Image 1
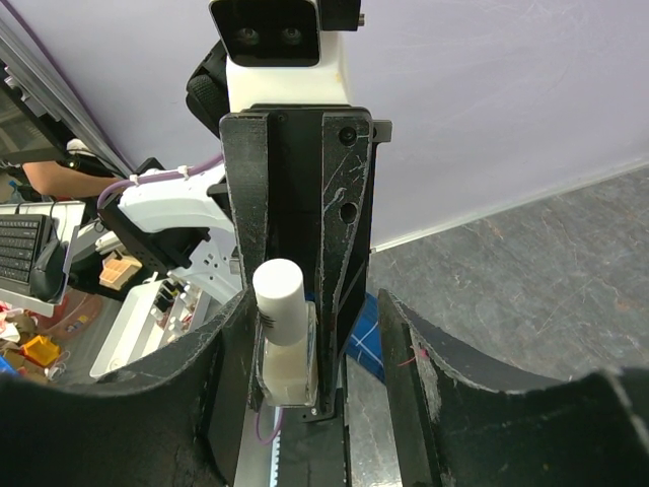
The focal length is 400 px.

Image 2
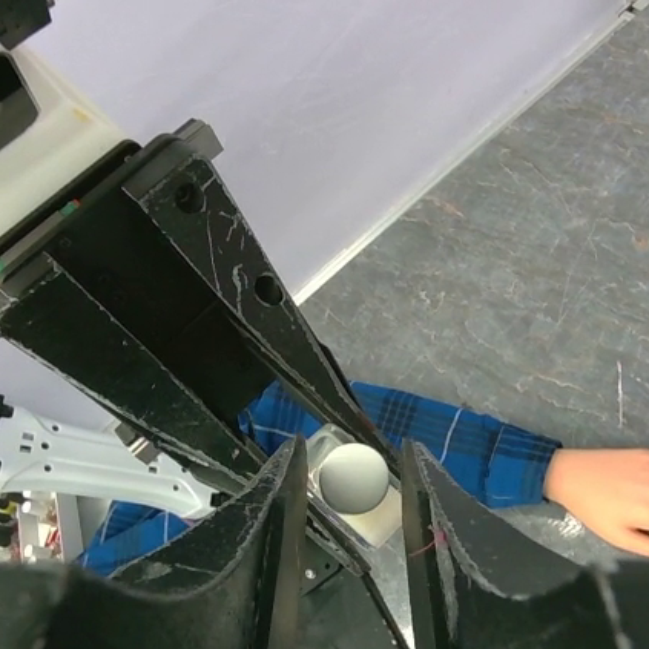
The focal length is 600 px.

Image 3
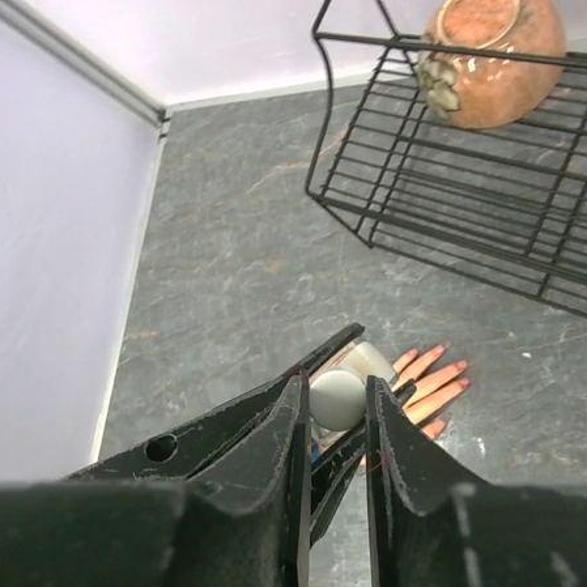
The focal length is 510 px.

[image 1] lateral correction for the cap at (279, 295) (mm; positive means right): -11
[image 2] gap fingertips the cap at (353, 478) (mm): 10
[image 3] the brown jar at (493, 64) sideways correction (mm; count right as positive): 123
